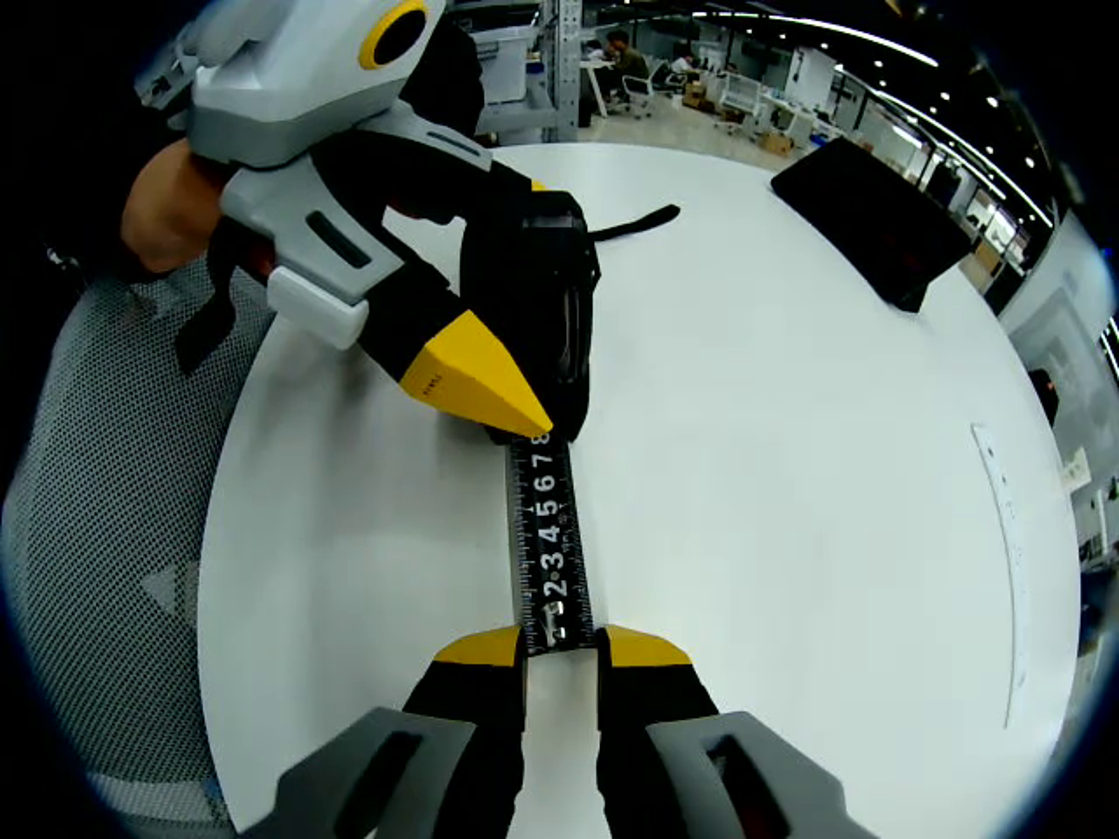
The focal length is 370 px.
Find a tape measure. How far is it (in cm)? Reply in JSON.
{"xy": [546, 546], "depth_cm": 11.9}
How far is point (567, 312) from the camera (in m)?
0.116
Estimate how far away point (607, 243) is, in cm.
22.7
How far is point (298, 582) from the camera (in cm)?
12.9
